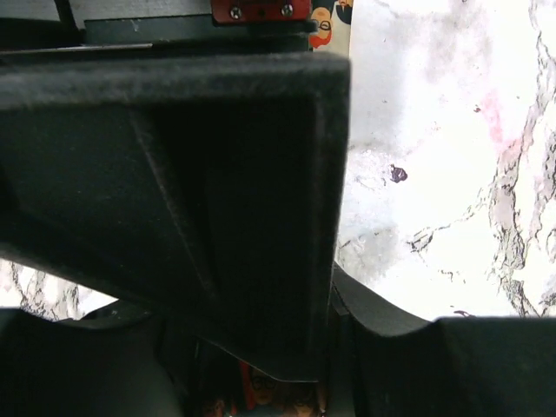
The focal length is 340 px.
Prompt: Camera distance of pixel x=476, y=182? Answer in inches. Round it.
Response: 6 in

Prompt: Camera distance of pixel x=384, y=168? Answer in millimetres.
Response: 158 mm

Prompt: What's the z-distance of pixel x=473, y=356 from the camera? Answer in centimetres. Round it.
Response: 3 cm

